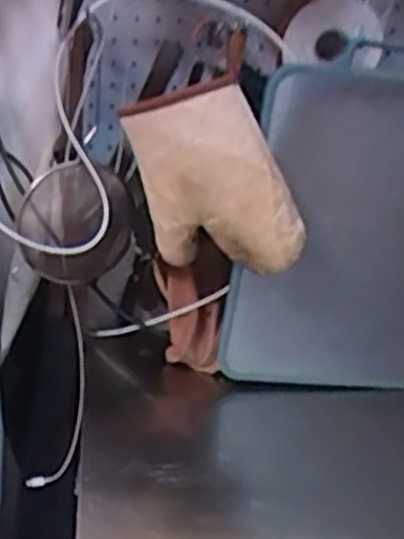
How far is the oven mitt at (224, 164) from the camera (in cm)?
77.6
